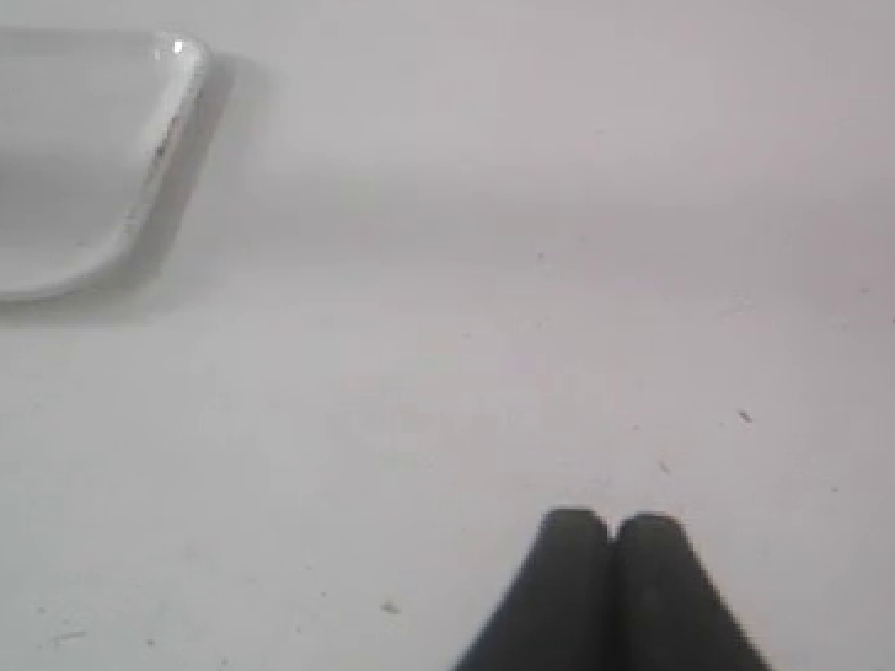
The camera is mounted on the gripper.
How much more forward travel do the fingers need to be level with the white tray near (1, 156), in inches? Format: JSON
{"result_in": 13.5}

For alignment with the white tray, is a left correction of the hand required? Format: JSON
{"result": true}

